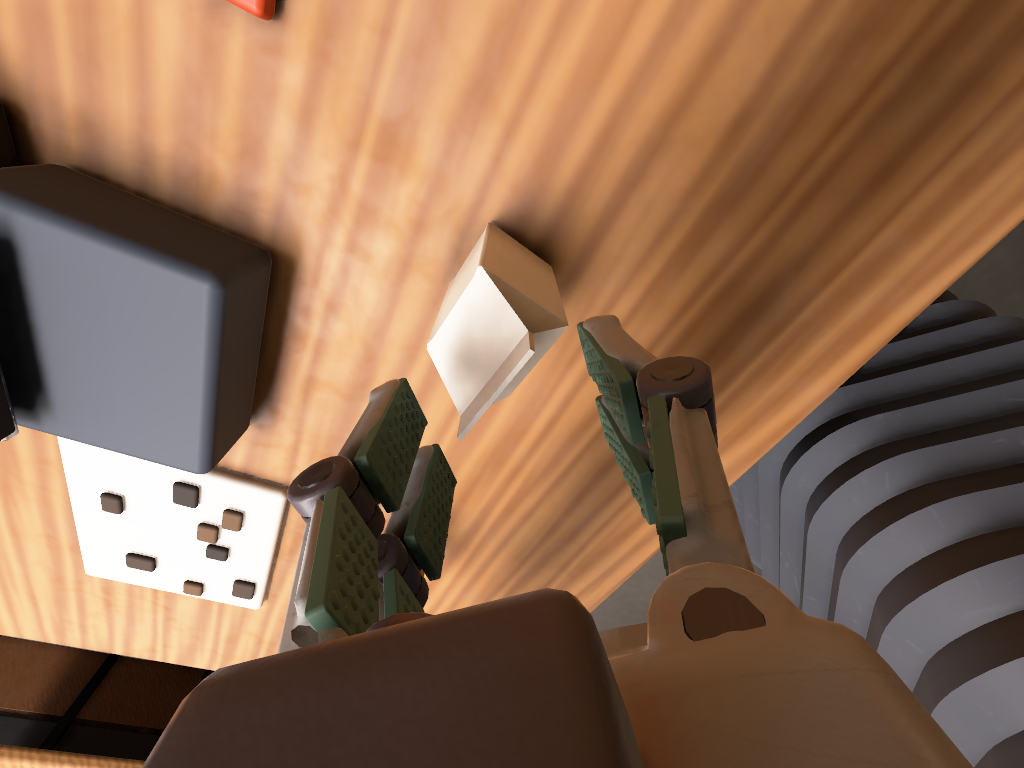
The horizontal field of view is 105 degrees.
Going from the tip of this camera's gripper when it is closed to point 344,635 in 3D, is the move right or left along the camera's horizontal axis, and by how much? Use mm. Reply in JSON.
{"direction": "left", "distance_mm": 28}

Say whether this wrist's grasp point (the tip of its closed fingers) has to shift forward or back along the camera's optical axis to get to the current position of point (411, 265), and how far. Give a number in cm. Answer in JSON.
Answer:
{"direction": "forward", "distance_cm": 12.2}

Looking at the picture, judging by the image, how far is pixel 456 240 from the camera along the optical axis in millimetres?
248

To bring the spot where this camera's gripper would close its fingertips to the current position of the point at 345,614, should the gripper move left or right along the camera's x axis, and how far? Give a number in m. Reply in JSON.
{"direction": "left", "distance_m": 0.029}

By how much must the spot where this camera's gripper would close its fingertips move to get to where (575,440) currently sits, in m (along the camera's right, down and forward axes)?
(0.054, 0.032, 0.204)

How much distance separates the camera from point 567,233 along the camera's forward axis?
0.808ft

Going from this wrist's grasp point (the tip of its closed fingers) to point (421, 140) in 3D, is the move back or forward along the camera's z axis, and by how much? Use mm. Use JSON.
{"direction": "forward", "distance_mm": 84}

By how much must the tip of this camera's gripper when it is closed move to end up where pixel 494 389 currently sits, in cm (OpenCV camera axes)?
(-0.7, -1.4, 0.8)

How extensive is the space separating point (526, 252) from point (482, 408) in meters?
0.128

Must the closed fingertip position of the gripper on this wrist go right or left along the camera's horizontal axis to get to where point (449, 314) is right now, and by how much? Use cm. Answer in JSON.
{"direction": "left", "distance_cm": 2.8}

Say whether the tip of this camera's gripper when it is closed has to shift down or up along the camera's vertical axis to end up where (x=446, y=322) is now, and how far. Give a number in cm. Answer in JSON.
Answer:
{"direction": "up", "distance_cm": 4.4}

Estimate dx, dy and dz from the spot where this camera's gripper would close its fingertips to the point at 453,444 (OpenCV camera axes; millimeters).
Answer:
(-51, 36, 206)

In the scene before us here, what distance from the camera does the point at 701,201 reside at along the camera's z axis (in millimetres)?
237

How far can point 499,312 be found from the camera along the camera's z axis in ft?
0.510

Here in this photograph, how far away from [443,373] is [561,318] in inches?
2.33

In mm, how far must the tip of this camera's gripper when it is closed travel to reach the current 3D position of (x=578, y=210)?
164

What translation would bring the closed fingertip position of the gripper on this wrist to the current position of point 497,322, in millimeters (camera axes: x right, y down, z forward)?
(-6, -41, 21)

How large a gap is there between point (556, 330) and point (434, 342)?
0.057 m

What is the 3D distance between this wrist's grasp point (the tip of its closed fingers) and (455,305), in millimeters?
70

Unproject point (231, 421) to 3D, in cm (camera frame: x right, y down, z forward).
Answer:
(-19.9, 2.7, 28.2)
